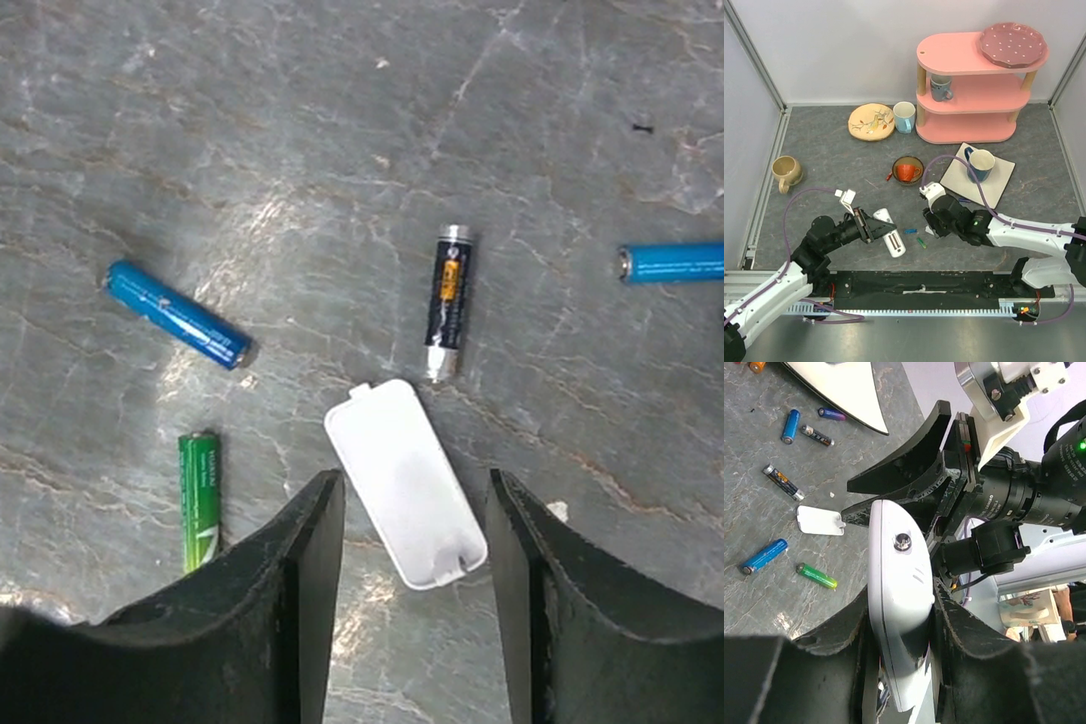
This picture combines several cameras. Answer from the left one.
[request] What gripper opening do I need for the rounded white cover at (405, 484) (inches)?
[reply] Close to 1.1 inches.
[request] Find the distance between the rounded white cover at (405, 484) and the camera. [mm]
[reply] The depth is 192 millimetres.
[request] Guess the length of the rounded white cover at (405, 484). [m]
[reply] 0.064 metres or so.
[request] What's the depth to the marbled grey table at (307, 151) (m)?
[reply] That's 0.183 metres.
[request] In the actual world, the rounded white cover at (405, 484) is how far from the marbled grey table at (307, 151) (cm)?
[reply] Straight line: 9.8 centimetres.
